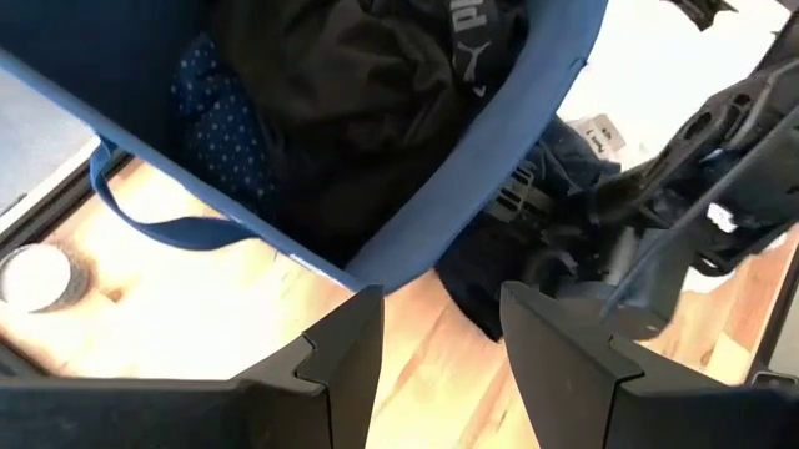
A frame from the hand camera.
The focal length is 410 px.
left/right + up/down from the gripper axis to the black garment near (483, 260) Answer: 2.8 inches to the right; 4.5 inches down
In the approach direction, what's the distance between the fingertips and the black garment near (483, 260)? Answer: 10.9 inches
